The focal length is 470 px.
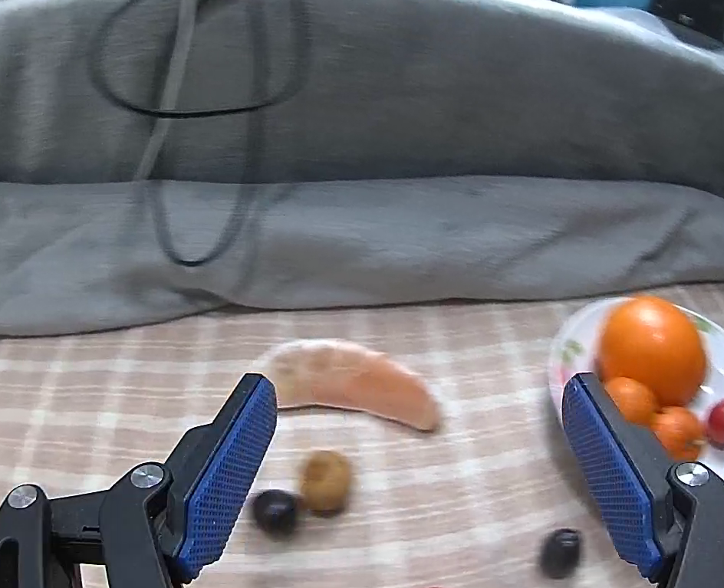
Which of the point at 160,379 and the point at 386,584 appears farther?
the point at 160,379

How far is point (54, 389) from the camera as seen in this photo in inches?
9.38

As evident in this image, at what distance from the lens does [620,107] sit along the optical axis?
301 millimetres

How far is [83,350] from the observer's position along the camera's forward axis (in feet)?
0.862

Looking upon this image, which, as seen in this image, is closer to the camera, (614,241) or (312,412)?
(312,412)

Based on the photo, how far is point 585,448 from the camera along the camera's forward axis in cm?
9.7

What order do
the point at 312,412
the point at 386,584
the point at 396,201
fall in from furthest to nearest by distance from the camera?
the point at 396,201
the point at 312,412
the point at 386,584

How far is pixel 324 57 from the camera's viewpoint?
258mm

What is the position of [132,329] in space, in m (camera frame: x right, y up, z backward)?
(-0.150, -0.025, -0.281)

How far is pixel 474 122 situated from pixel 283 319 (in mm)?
184

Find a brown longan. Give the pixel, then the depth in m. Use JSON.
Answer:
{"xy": [326, 482], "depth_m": 0.200}

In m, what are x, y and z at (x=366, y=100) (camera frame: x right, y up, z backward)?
(0.001, 0.122, -0.281)

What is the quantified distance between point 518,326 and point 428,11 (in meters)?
0.218

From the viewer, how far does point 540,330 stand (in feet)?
1.030

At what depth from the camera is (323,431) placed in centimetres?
24.6

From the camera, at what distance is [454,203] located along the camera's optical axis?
30.8 centimetres

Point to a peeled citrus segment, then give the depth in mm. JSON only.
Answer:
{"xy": [353, 390], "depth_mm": 254}

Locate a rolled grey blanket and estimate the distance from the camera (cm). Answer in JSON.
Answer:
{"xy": [353, 237], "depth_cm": 28.9}

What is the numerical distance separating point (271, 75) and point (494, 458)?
0.256 meters

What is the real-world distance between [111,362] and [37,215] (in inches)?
4.44
